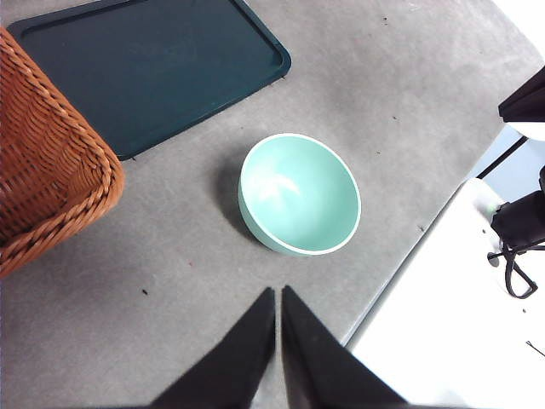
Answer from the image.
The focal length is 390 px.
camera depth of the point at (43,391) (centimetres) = 26.3
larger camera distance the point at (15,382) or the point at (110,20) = point at (110,20)
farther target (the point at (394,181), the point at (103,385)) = point at (394,181)
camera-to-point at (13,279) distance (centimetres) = 28.2
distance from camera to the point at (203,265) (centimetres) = 34.3
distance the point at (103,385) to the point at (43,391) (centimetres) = 3.8
